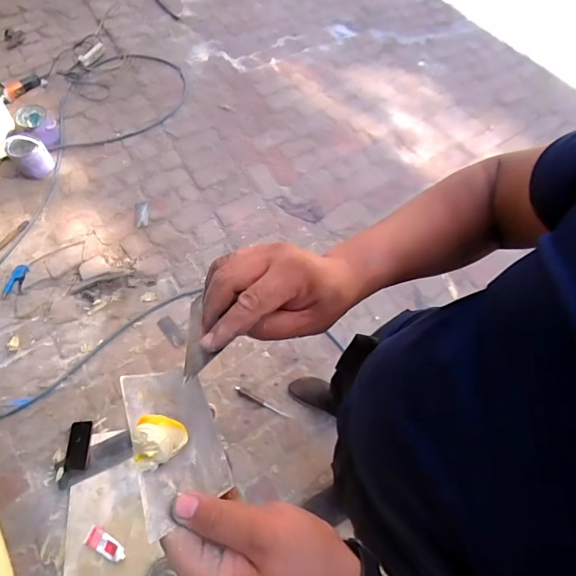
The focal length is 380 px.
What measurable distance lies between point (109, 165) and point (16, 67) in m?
0.876

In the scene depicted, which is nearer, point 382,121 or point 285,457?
point 285,457

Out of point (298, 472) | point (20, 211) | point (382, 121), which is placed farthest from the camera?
point (382, 121)

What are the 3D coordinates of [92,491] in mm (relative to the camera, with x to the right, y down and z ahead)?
(-627, 644, 1220)

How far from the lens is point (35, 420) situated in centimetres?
128.8

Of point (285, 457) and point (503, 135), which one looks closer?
point (285, 457)

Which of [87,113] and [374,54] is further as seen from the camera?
[374,54]

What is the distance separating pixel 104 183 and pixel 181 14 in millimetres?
1371

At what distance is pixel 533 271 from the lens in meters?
0.362

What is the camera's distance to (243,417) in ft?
4.674

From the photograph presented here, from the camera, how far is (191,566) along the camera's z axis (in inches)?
10.31

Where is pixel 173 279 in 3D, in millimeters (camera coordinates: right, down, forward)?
(-485, -39, 1566)

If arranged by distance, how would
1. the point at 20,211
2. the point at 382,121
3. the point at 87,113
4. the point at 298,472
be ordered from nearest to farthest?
1. the point at 298,472
2. the point at 20,211
3. the point at 87,113
4. the point at 382,121

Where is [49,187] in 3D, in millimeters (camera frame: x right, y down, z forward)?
(-1107, -467, 1640)

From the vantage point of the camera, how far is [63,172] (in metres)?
1.663

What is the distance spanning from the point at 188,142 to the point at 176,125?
14.4cm

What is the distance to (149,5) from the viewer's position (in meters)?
2.197

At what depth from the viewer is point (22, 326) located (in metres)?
1.414

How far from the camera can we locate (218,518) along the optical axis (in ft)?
0.886

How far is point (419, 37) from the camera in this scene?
2.324 meters

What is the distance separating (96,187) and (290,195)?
920mm

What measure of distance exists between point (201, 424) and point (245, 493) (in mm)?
1123

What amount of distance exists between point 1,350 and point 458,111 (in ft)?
8.322
